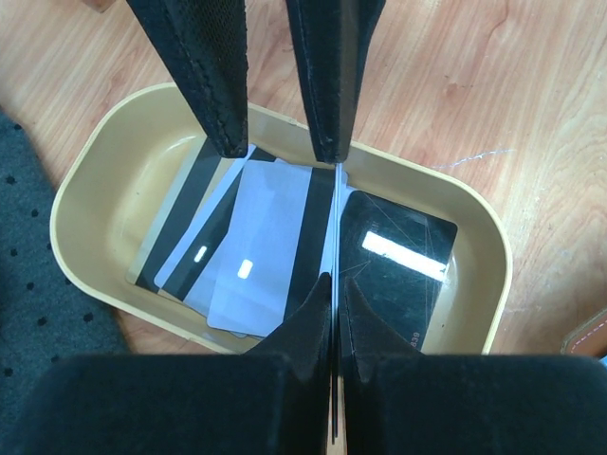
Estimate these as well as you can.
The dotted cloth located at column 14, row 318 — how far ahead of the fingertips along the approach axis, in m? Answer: ~0.008 m
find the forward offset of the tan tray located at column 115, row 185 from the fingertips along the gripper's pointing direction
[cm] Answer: ~6.7 cm
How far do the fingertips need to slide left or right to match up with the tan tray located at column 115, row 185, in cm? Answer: left: 11.6 cm
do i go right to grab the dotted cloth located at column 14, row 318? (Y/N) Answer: N
